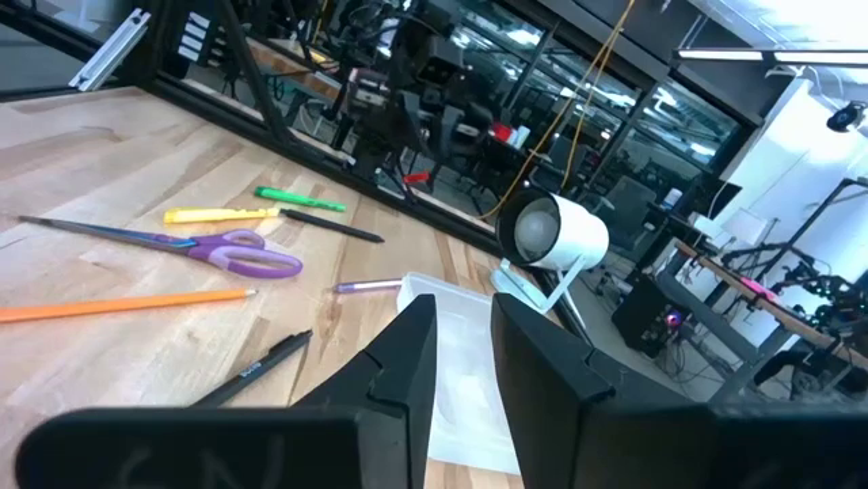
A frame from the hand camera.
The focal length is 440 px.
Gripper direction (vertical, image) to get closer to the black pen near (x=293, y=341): down.
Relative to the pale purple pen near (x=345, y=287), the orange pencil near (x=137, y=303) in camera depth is closer.
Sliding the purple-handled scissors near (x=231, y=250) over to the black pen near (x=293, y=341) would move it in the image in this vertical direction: down.
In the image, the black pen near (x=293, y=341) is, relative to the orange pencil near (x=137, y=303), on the right.
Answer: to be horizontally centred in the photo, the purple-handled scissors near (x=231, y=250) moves right.
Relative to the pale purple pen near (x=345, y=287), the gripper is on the right.
